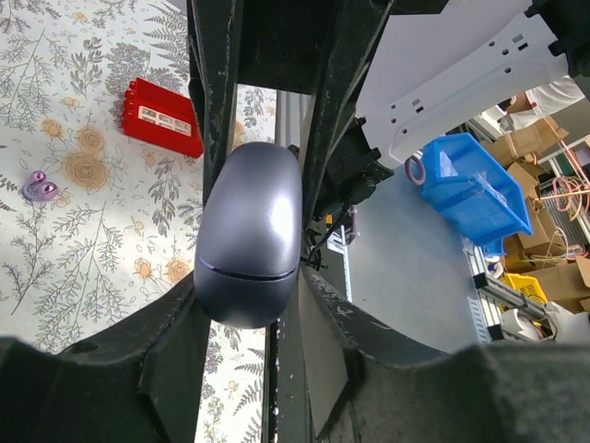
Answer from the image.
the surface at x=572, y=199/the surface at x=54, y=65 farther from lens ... The surface at x=572, y=199
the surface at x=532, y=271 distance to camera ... 317.8 centimetres
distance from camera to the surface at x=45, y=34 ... 43.0 centimetres
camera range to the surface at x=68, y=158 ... 38.2 centimetres
